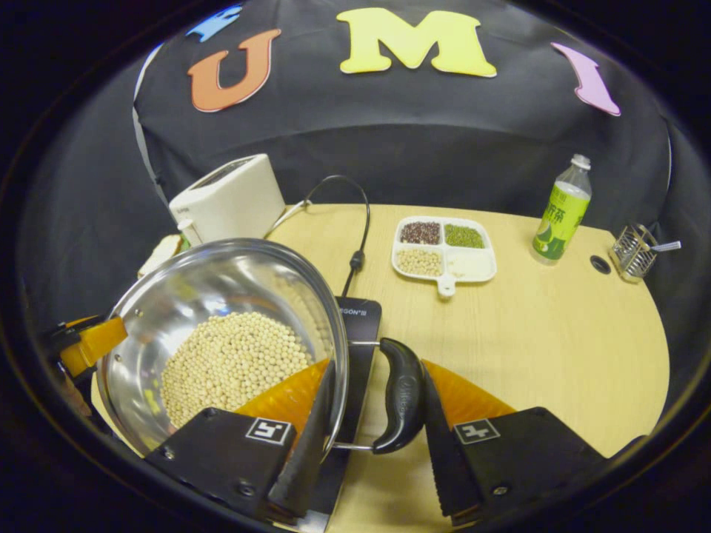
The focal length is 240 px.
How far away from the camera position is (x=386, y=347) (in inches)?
5.37

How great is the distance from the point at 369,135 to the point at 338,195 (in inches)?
7.99

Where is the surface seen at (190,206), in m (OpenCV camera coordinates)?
(-0.241, -0.100, 0.276)

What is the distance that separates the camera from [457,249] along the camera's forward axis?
0.343 meters

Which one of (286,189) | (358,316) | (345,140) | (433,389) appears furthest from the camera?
(286,189)

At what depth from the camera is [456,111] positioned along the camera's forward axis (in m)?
0.397

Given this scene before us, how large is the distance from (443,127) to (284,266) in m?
0.505

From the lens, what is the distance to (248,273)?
0.225 metres

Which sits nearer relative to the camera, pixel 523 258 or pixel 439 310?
pixel 439 310

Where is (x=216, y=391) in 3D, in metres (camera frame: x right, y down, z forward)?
(-0.131, 0.128, 0.163)

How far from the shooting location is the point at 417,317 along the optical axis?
11.40 inches

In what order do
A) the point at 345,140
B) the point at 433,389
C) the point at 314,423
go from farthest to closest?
the point at 345,140 → the point at 433,389 → the point at 314,423

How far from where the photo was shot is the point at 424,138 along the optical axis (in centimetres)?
46.8

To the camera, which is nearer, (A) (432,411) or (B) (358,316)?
(A) (432,411)

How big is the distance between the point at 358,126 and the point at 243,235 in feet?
1.271

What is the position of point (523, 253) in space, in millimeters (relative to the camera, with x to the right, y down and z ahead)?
(292, -28, 341)

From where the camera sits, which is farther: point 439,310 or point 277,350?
point 439,310

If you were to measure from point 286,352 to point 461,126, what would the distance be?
1.938 feet

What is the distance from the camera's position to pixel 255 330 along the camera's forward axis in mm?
217

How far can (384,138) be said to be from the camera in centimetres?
48.9

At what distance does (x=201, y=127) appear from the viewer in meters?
0.444

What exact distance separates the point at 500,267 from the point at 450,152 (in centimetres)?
34.4

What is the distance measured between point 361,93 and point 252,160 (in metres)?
0.307
